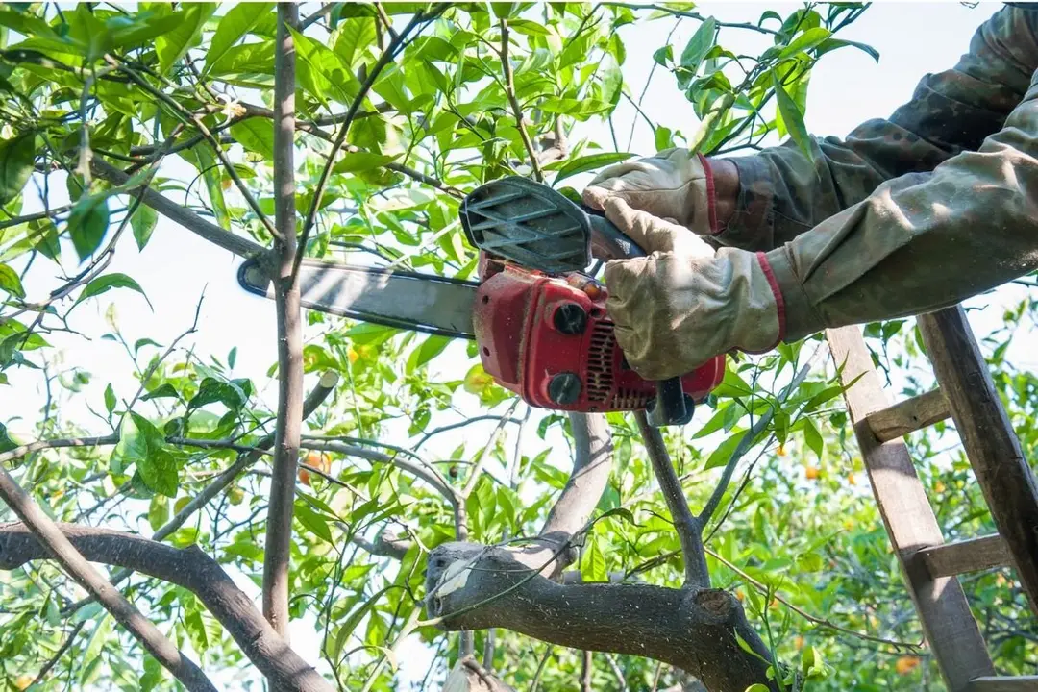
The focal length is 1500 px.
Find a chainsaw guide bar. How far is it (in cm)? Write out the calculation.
Location: (377, 295)
Edges: (237, 274), (470, 311)
Size in pixels = sqrt((470 - 237)^2 + (311 - 274)^2) = 236 px
Physical size: about 25.2 cm
Distance from the camera = focal length * physical size / size in pixels = 1500 * 25.2 / 236 = 160.2 cm
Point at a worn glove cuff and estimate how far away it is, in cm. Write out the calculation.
Location: (790, 297)
Edges: (773, 250), (804, 336)
Size in pixels = sqrt((804 - 773)^2 + (336 - 250)^2) = 91 px
Physical size: about 8.8 cm
Distance from the camera = focal length * physical size / size in pixels = 1500 * 8.8 / 91 = 145.1 cm
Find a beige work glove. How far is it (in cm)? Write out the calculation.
Location: (686, 297)
Edges: (607, 263), (779, 338)
Size in pixels = sqrt((779 - 607)^2 + (338 - 263)^2) = 188 px
Physical size: about 18.1 cm
Distance from the camera = focal length * physical size / size in pixels = 1500 * 18.1 / 188 = 144.4 cm
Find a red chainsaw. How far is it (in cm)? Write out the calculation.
Location: (517, 305)
Edges: (251, 259), (721, 367)
Size in pixels = sqrt((721 - 251)^2 + (367 - 259)^2) = 482 px
Physical size: about 50.4 cm
Distance from the camera = focal length * physical size / size in pixels = 1500 * 50.4 / 482 = 156.8 cm
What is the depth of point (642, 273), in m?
1.450
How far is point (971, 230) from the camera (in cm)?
134.3
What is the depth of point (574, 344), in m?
1.555
